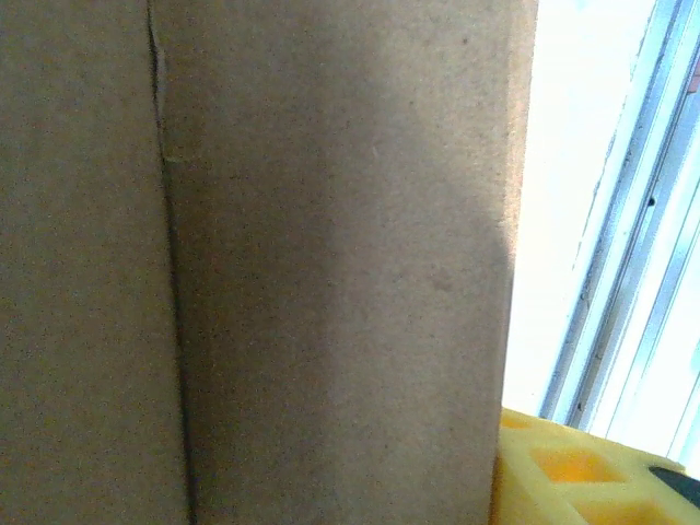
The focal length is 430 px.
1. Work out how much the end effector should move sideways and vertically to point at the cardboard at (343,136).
The offset is 0.1 cm left and 6.3 cm up.
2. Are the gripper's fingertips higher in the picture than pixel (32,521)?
Yes.
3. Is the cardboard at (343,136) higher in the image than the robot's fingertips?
Yes.
